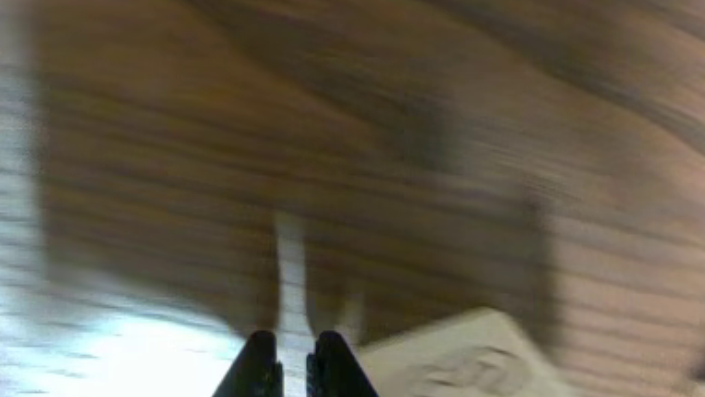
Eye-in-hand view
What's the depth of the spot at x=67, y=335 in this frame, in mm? Roughly 93 mm.
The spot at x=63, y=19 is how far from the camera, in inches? Roughly 3.0 in.
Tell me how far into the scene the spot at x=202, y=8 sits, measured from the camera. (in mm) Roughly 80 mm.
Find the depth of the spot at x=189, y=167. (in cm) Roughly 8.8 cm.
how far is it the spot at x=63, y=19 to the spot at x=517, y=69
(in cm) Roughly 6.7 cm.
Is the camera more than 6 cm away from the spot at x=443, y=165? Yes.
